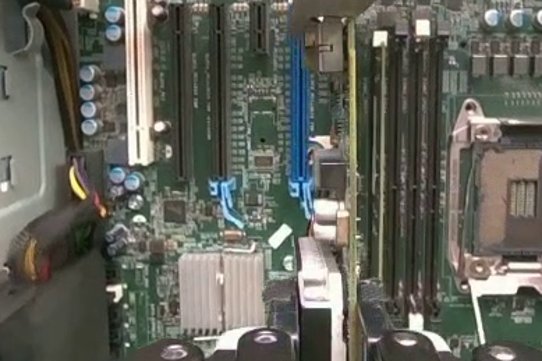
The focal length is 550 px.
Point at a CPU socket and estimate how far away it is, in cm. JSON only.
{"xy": [524, 194], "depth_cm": 28.4}
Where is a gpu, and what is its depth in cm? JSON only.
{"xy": [325, 307], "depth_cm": 12.8}
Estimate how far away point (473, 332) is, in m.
0.29
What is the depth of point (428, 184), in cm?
28.3
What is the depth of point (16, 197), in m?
0.24
